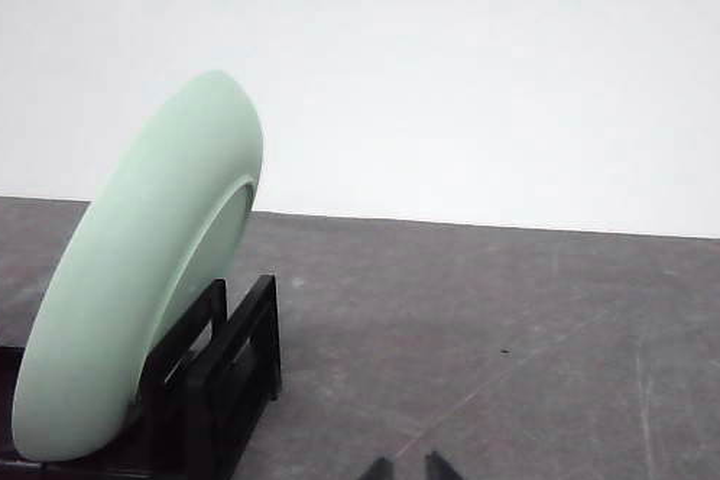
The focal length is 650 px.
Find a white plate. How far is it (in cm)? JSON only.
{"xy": [159, 233], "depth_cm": 24.0}
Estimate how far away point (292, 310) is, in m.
0.514
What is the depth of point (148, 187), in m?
0.234
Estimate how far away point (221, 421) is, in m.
0.307
